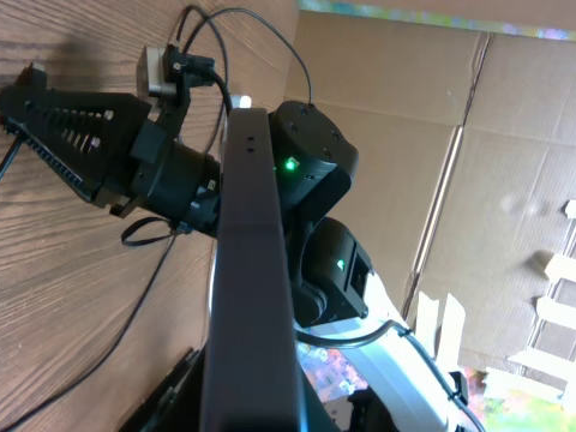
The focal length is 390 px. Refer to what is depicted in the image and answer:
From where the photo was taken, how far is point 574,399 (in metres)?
1.032

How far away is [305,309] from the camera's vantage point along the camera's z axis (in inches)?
11.72

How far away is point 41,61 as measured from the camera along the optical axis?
268 millimetres

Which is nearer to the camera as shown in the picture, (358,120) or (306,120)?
(306,120)

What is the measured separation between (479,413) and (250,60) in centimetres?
107.2

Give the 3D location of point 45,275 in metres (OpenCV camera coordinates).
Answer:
(-0.211, 0.052, 0.319)

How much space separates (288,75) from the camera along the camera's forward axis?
1.021 metres

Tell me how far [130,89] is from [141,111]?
0.509ft

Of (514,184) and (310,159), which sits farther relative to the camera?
(514,184)

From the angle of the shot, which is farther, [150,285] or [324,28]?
[324,28]

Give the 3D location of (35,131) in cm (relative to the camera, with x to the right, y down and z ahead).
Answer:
(-15.9, -5.3, 23.1)

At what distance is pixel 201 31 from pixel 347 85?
0.574 meters

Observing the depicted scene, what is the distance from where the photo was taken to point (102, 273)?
40.3 centimetres

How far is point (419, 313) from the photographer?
3.505 feet

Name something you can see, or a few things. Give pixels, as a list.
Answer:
- phone [252,276]

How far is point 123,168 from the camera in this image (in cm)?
23.9

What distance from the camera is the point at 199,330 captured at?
30.54 inches

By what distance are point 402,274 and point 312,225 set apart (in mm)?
838
